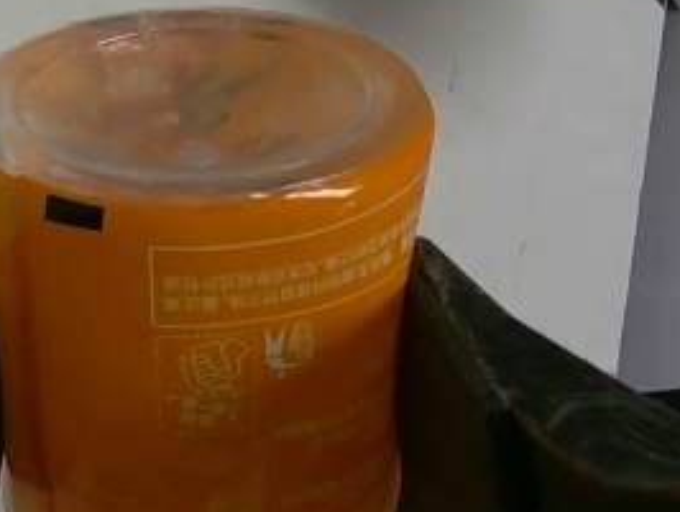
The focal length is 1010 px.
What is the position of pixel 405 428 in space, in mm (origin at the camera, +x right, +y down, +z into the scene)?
(8, 21, 131)

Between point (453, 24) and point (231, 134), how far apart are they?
45.9 centimetres

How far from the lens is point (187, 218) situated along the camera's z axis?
0.329ft

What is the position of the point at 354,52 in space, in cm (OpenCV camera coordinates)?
(0.2, -2.7, 13.4)

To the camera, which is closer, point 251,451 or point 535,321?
point 251,451

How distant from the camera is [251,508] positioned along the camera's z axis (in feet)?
0.404

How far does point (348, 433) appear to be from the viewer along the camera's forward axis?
12.6cm

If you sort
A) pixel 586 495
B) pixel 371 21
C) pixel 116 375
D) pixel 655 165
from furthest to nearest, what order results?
pixel 655 165
pixel 371 21
pixel 116 375
pixel 586 495

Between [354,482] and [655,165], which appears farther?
[655,165]

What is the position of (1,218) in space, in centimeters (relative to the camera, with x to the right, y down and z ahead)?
(-3.7, -0.4, 10.7)

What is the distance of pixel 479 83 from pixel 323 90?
0.465 metres

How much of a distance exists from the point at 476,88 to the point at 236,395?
481 mm

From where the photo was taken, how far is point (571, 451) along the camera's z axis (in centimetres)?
7.2

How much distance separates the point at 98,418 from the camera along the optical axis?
115mm

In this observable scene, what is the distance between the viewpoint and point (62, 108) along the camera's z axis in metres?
0.118

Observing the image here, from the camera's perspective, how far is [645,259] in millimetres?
823

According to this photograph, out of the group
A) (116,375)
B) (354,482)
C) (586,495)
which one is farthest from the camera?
(354,482)

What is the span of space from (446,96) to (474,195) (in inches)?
2.47

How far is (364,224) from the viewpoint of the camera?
0.363 feet

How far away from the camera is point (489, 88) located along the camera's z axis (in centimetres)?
58.7

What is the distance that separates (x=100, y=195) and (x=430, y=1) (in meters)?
0.457

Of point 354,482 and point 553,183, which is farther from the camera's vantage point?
point 553,183
